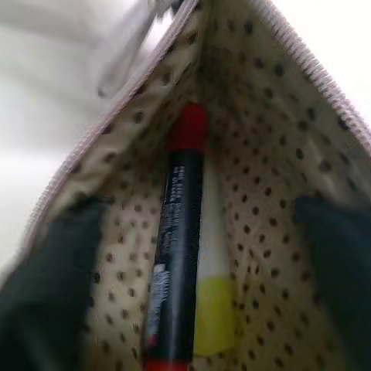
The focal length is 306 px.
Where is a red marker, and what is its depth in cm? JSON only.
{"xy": [176, 233], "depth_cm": 12.2}
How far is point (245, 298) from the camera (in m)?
0.137
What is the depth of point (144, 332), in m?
0.120
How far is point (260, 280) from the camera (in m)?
0.130
